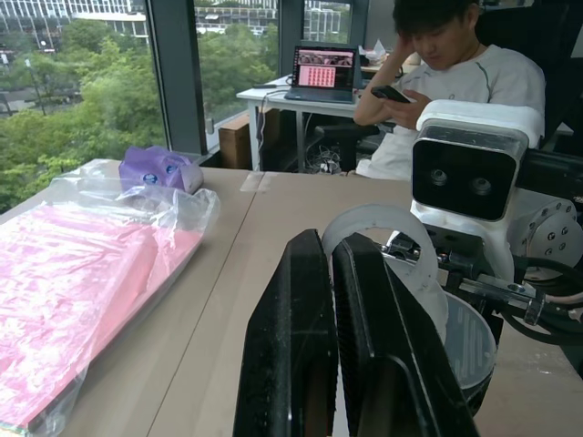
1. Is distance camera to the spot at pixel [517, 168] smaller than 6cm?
nope
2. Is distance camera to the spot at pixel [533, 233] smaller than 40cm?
yep
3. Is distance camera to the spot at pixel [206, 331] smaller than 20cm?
nope
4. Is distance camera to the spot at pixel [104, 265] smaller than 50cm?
yep
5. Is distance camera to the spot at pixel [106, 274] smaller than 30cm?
nope
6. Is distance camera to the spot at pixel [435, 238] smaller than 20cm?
yep
